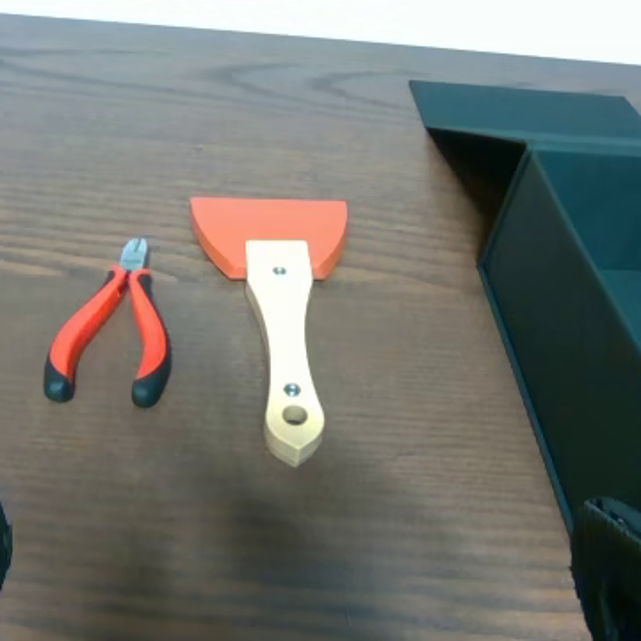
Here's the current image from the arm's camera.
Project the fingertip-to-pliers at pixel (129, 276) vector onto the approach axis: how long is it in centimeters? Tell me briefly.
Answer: Approximately 20.8 centimeters.
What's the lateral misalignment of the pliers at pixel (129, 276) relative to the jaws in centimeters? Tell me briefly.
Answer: My estimate is 8.5 centimeters to the left.
